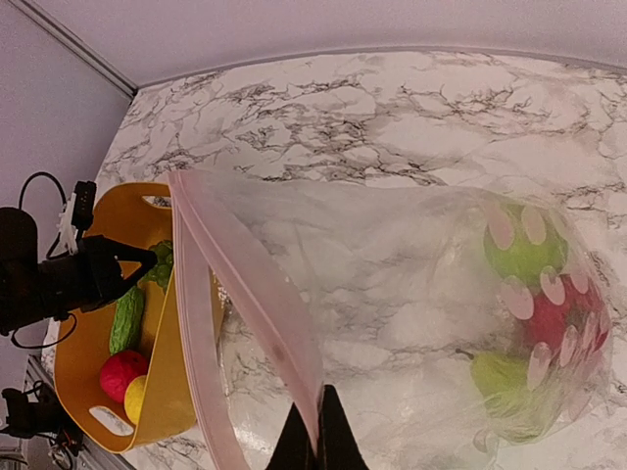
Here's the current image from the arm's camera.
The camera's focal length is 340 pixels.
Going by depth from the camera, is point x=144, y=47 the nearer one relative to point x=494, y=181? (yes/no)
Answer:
No
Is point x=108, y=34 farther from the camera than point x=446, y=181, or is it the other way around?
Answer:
point x=108, y=34
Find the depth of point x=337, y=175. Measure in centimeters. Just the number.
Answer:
40
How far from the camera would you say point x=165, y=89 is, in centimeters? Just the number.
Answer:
66
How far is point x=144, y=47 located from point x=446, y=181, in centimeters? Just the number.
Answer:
66
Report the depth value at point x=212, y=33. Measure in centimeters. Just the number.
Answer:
53
